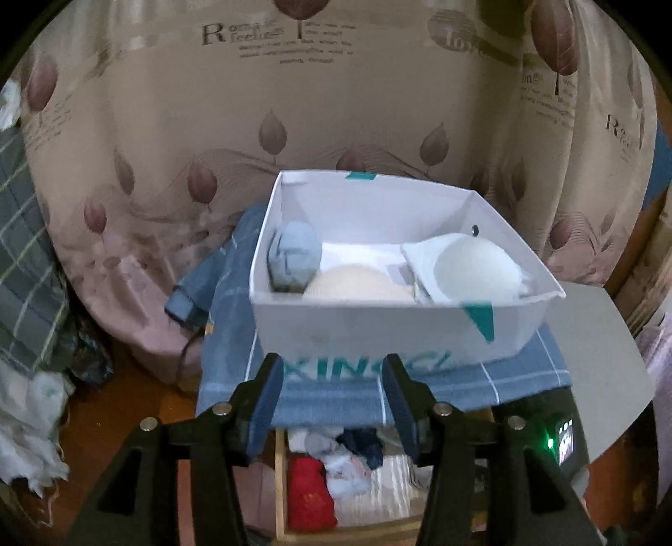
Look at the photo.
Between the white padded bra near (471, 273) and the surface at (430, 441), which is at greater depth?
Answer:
The white padded bra near (471, 273) is farther.
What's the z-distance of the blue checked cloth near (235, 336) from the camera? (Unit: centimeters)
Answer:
The camera is 26.1cm from the blue checked cloth near (235, 336).
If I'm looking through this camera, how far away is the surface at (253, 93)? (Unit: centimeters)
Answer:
The depth is 33.2cm.
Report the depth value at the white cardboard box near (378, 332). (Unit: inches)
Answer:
7.3in or so.
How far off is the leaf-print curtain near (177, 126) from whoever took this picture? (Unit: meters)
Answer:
It's 0.319m away.
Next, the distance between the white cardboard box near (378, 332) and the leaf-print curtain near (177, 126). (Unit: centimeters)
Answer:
They're about 45.3cm apart.
